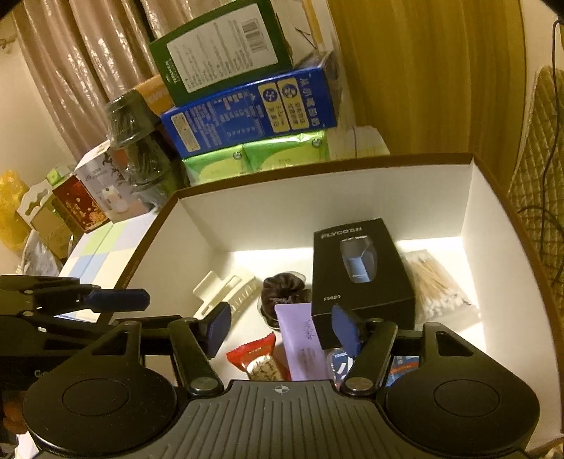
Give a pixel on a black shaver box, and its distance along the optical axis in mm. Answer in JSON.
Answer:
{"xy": [360, 272], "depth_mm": 207}

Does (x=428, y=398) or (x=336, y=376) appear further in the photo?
(x=336, y=376)

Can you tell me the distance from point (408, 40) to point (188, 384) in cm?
61.1

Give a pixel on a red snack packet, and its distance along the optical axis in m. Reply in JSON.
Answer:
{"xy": [257, 360], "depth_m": 0.216}

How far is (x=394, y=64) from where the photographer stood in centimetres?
41.1

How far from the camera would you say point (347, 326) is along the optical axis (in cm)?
9.9

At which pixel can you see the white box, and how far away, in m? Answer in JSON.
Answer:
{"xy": [317, 198], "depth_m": 0.269}

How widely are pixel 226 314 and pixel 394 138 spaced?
0.575 m

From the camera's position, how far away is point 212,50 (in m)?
0.281

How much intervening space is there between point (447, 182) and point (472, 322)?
5.52 inches

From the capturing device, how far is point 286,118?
340 mm

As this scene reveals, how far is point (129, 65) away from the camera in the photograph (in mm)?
1037

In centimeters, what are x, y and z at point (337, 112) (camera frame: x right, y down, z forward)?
(8.2, -19.0, 34.1)

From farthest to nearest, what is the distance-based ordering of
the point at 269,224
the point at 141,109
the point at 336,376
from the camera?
the point at 141,109
the point at 269,224
the point at 336,376

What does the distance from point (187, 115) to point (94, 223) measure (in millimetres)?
431

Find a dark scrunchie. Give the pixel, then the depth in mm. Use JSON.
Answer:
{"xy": [282, 288], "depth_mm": 263}

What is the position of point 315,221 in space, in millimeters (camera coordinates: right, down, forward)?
(39, -26, 294)

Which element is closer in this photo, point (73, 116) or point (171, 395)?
point (171, 395)

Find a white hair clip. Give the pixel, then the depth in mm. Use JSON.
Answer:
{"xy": [226, 291], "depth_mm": 295}

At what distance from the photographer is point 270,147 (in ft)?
1.225

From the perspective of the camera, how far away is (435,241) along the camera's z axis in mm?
273

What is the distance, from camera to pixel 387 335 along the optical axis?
0.265 ft

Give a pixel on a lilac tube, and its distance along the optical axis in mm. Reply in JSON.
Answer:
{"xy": [301, 343], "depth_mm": 217}
